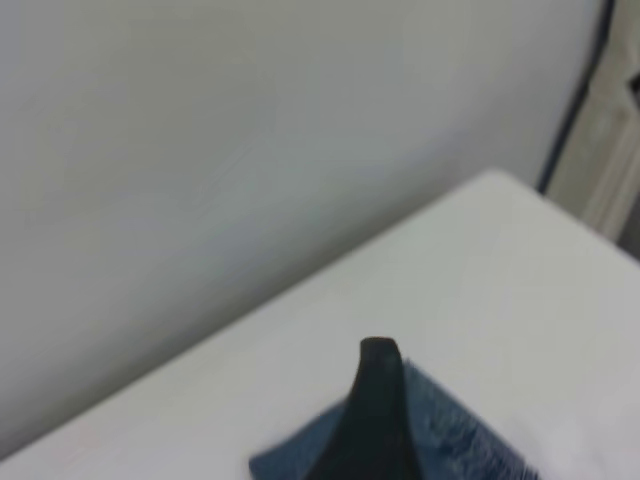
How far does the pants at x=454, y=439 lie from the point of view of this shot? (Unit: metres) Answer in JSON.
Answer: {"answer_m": 0.714}
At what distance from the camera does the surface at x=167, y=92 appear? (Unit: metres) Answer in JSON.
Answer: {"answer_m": 0.601}
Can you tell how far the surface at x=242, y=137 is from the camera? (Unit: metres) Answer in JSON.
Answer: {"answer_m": 0.707}
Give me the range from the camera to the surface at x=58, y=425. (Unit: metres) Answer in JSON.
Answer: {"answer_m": 0.791}
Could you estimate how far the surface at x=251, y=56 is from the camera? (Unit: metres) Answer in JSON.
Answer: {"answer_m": 0.646}
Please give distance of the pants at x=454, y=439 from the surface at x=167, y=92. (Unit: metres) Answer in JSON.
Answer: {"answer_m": 0.495}
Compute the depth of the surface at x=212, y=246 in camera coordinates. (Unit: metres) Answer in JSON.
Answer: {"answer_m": 0.788}
